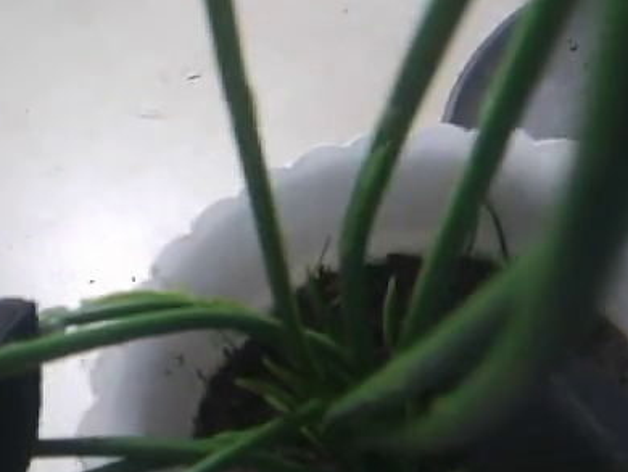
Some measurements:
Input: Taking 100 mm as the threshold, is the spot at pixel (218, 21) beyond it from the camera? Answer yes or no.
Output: yes
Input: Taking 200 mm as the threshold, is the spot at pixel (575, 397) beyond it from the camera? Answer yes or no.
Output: no
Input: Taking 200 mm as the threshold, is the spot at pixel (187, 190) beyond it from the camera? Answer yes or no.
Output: yes
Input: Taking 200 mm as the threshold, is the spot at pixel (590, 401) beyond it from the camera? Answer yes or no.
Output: no
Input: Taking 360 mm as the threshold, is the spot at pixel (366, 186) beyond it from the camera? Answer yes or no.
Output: no
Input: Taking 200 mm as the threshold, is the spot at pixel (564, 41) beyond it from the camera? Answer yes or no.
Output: yes
